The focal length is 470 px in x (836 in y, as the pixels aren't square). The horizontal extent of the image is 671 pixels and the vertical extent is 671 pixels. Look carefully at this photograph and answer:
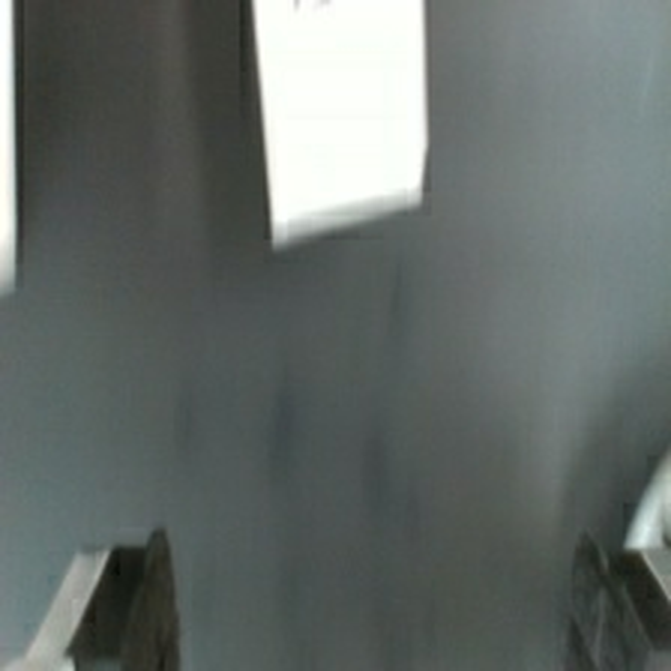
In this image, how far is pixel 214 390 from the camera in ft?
0.476

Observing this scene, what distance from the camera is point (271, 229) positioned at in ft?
0.472

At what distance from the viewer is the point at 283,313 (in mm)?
145

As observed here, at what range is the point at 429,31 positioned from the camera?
0.480ft

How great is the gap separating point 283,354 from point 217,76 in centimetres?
5.0

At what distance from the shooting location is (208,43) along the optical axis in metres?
0.139

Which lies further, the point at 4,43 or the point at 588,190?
the point at 588,190

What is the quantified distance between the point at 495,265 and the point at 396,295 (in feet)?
0.105

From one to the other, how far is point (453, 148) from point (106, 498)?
4.82 inches

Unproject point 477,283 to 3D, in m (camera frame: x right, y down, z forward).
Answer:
(0.044, -0.008, 0.150)

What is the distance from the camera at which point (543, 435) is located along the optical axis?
158 millimetres

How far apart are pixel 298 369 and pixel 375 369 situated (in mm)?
24

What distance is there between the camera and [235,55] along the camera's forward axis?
14.0 centimetres

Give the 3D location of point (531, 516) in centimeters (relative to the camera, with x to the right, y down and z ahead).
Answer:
(6.4, 3.5, 15.9)

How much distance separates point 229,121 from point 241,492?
64 millimetres

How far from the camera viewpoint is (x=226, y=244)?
0.143 metres

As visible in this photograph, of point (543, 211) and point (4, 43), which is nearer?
point (4, 43)

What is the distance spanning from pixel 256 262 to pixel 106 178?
0.045 metres

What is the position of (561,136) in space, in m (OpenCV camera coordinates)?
(0.070, -0.034, 0.150)

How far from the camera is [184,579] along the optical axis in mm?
147
